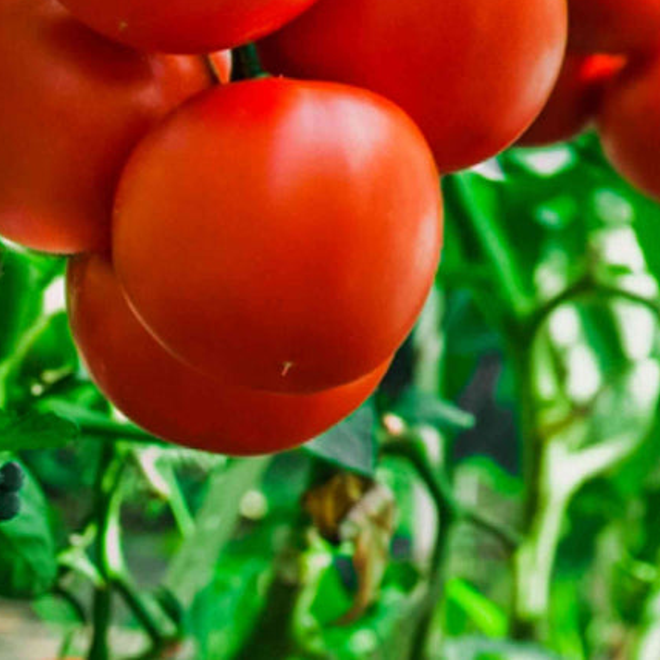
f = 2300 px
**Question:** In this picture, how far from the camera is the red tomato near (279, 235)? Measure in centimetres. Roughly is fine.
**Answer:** 47

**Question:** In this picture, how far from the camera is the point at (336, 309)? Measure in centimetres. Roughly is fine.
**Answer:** 47

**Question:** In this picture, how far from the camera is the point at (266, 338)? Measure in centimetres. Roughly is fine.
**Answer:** 47

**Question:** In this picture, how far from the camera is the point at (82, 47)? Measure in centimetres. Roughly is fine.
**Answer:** 49

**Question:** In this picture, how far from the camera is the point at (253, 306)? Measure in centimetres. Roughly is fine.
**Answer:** 47

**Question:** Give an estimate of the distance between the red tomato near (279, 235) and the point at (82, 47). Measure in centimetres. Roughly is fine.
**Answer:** 6

